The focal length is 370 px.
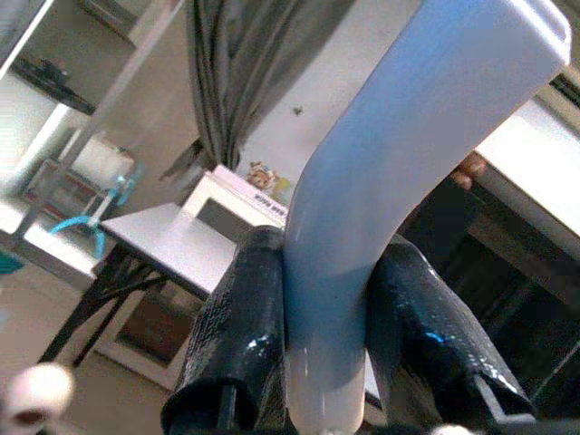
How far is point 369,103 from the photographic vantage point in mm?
63

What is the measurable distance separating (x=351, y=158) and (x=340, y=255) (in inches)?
0.75

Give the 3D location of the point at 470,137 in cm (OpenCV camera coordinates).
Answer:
(3.2, -1.4, 6.4)

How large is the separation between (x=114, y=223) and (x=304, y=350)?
81.4 centimetres

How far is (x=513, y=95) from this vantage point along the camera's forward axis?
0.202ft

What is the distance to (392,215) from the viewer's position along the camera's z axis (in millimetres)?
68

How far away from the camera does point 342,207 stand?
0.218 ft

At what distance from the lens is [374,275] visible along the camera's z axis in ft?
0.244

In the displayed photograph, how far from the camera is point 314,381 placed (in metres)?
0.087

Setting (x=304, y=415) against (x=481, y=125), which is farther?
(x=304, y=415)

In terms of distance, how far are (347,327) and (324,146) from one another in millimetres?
39

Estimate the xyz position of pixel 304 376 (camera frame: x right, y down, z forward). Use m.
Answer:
(0.003, 0.038, 0.087)

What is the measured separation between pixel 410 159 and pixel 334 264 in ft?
0.080

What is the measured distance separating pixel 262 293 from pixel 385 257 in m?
0.026

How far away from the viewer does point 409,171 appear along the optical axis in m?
0.064

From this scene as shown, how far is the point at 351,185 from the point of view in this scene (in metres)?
0.065

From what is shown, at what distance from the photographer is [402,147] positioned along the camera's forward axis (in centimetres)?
6.2

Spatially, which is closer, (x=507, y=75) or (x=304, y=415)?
(x=507, y=75)

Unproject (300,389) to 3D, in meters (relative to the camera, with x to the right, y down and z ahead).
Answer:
(0.003, 0.042, 0.089)
